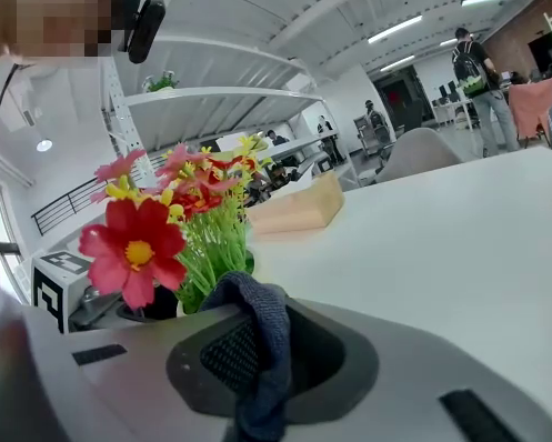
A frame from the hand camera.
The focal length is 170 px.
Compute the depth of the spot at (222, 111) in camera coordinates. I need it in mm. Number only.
1032
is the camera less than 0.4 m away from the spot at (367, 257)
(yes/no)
Yes
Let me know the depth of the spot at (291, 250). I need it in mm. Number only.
295
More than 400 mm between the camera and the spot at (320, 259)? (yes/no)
No
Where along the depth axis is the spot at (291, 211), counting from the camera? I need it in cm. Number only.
34.2
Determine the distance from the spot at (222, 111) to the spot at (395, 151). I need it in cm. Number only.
115.5
